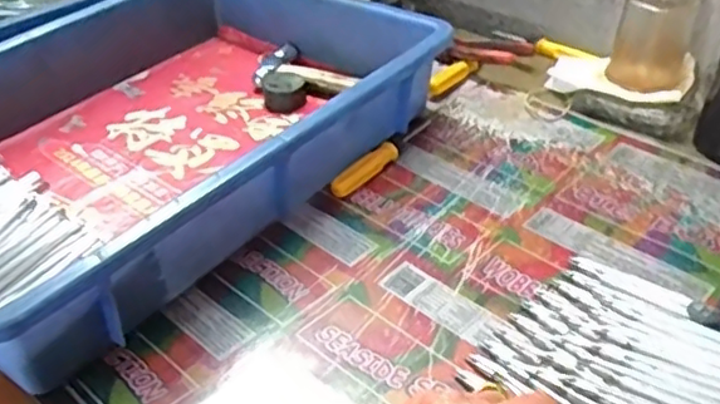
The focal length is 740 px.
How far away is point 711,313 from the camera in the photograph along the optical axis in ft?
1.441

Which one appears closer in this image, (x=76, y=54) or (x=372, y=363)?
(x=372, y=363)

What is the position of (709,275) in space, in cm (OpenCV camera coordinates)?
(22.7, 4.9, 49.0)

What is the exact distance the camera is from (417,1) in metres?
0.808

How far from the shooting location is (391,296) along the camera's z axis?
47.3 cm

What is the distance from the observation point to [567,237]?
0.521 meters

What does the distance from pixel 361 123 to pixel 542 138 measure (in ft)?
0.532

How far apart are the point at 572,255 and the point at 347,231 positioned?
0.155 m

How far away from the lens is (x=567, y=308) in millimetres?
455

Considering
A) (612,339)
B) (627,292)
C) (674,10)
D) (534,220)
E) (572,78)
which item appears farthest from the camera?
(572,78)

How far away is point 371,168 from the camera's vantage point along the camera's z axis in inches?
22.53

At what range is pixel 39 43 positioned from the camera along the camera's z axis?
612 mm

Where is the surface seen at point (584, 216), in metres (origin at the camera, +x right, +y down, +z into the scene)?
(0.161, 0.011, 0.541)

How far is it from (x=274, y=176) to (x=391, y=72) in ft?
0.424

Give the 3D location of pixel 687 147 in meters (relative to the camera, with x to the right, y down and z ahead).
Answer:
(0.262, -0.043, 0.610)

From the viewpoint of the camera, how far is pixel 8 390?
1.330 ft

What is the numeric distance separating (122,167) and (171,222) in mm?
190

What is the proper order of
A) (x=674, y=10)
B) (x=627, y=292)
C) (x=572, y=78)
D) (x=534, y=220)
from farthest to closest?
(x=572, y=78) → (x=674, y=10) → (x=534, y=220) → (x=627, y=292)

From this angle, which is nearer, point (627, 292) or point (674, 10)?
point (627, 292)

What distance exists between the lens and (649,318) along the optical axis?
1.438 feet

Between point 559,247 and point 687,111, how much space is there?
0.657 feet

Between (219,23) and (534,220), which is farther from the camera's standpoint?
(219,23)

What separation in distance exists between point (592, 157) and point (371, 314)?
0.246 meters
